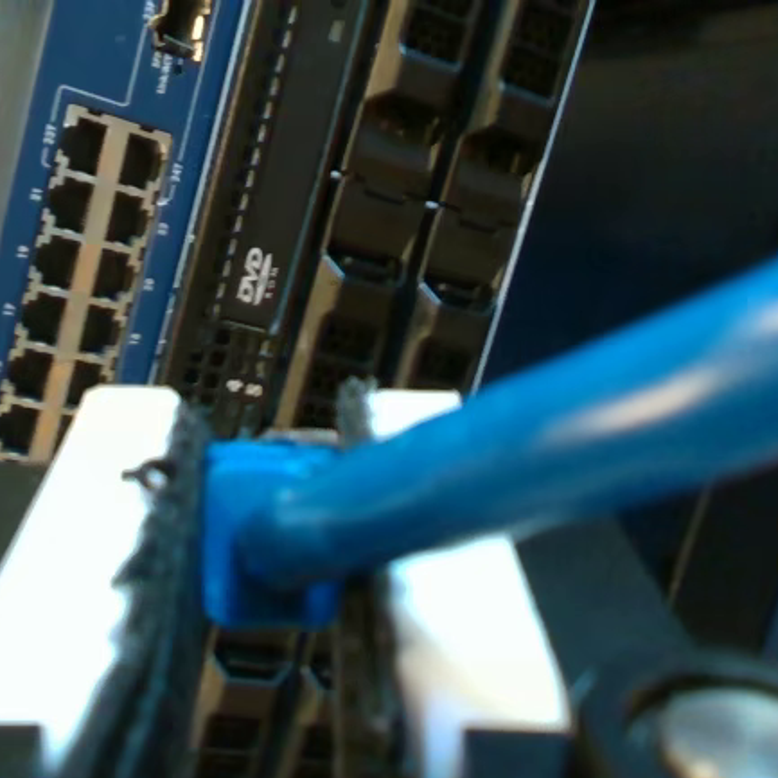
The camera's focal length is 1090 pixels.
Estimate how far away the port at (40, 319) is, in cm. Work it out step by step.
Real size ≈ 1.2 cm
Edges: (35, 342), (47, 295)
Size in pixels = √((47 − 35)² + (342 − 295)²) = 49 px
Depth = focal length × real size ÷ size in pixels = 1090 × 1.2 ÷ 49 = 26.7 cm
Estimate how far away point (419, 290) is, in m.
0.28
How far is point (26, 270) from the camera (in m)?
0.26
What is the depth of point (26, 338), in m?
0.27
